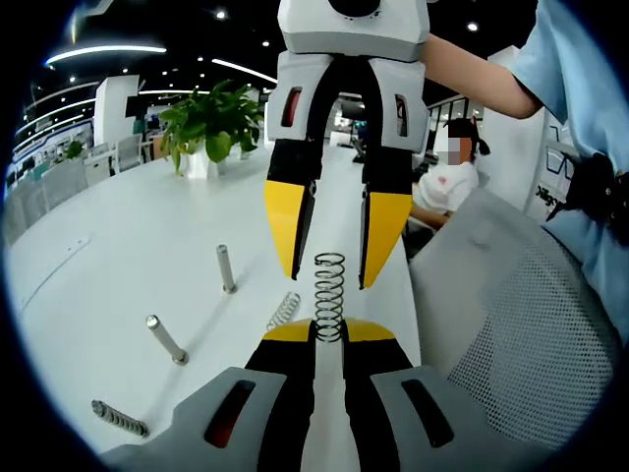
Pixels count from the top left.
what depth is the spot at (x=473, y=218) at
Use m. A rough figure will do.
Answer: around 0.22 m
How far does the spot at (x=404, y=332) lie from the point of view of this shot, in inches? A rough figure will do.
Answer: around 8 in
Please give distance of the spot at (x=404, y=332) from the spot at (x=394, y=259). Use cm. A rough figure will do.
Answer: around 14 cm
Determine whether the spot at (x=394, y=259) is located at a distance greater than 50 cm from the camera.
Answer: no
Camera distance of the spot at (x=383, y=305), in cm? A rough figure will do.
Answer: around 23 cm
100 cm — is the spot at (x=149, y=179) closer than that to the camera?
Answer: yes
